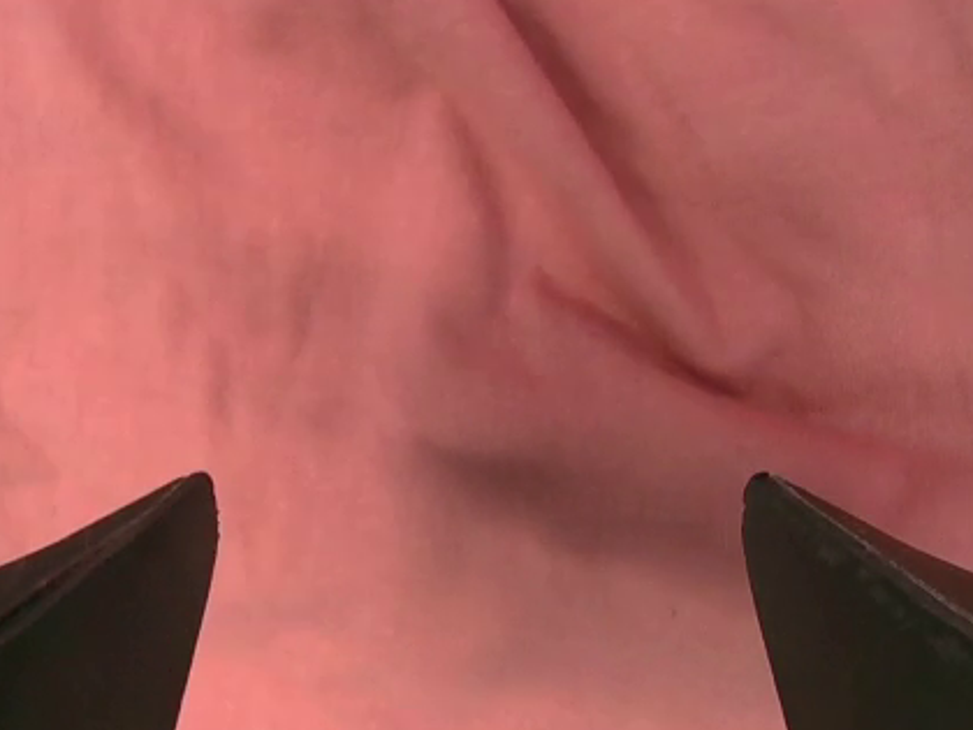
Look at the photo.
How deep is the red cloth near (480, 188) relative to the fingertips, in the gripper's pointing direction? Answer in a sentence.
For the fingertips to be even with the red cloth near (480, 188), the arm must advance 6.0 cm.
